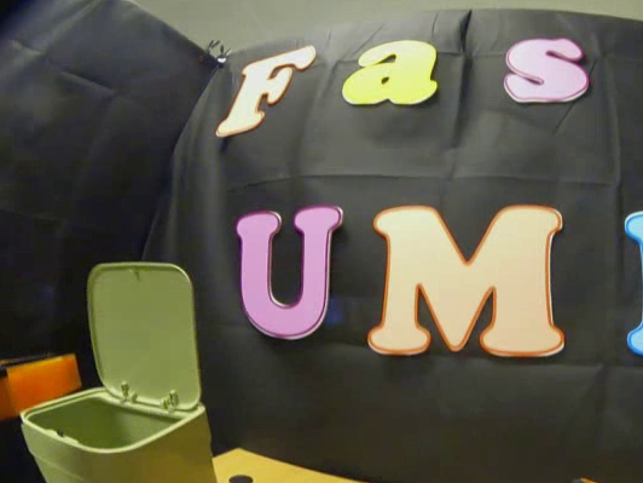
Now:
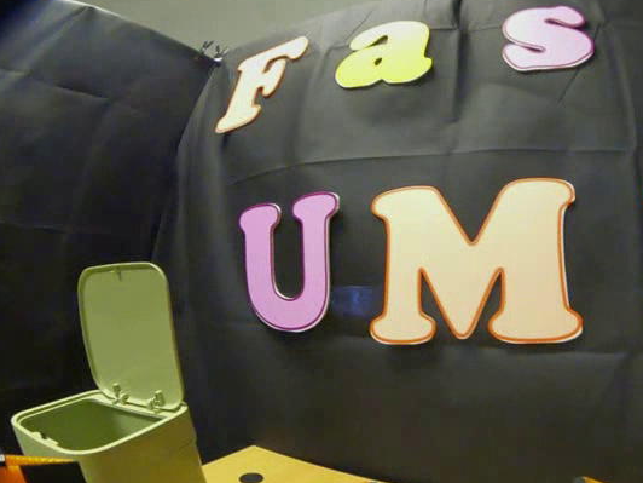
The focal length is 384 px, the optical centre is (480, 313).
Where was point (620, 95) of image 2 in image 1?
[609, 129]
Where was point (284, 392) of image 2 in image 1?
[274, 397]
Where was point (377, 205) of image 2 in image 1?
[379, 221]
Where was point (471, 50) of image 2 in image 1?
[475, 76]
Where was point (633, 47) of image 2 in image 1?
[625, 83]
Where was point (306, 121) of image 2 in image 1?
[310, 133]
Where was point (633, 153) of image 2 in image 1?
[617, 186]
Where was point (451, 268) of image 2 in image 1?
[447, 285]
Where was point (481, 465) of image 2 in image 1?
[466, 468]
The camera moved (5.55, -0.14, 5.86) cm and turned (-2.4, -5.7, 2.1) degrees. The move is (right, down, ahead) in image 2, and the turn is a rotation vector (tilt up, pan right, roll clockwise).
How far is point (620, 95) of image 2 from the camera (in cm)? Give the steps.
Match in image 1: (609, 129)
Lens distortion: too large to triangulate
Depth by eye: about 58.5 cm
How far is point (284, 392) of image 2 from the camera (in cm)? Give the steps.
Match in image 1: (274, 397)
Lens distortion: too large to triangulate
Depth by eye: about 76.9 cm
